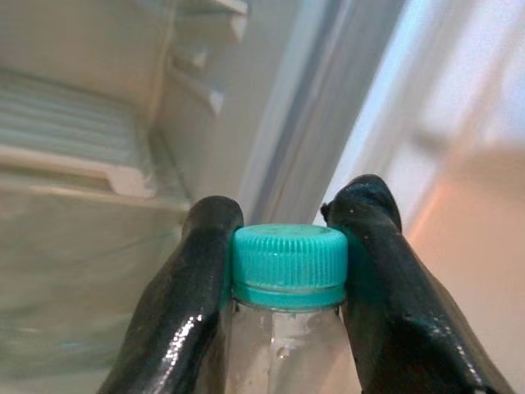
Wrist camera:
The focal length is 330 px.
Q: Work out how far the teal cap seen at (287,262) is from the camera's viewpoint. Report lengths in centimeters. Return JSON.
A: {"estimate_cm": 7}
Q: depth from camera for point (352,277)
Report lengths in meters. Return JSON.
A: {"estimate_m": 0.08}
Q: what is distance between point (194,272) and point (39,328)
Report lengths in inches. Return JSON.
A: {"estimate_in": 14}
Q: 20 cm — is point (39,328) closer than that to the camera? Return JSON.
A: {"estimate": false}
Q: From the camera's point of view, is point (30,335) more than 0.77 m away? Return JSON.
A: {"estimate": false}
